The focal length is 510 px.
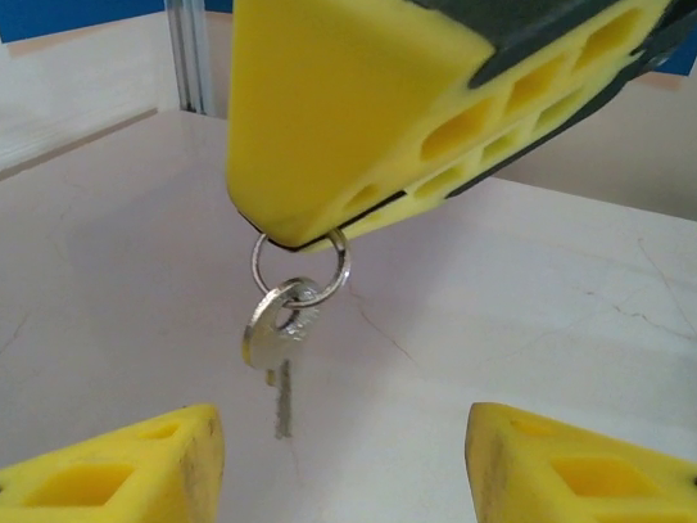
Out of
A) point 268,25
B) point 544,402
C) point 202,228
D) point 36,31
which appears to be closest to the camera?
point 268,25

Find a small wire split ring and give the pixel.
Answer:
(254, 270)

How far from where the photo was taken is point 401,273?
431mm

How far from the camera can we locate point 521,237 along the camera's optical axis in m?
0.49

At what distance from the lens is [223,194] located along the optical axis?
52.8 cm

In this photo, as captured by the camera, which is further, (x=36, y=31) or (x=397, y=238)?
(x=36, y=31)

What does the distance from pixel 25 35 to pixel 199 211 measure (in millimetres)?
293

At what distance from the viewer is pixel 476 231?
49.0 cm

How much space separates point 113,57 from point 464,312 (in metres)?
0.57

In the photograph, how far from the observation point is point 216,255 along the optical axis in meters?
0.44

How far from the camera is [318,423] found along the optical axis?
304 millimetres

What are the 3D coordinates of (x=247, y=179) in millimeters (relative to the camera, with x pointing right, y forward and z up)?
(-15, 73, 12)

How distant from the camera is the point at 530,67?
5.9cm

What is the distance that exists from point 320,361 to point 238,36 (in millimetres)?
297

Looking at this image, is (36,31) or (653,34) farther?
(36,31)

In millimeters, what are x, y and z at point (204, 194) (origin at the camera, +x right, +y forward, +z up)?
(-151, 526, 70)

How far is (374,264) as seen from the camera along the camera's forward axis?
0.44 metres

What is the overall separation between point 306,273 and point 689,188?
46.6 centimetres
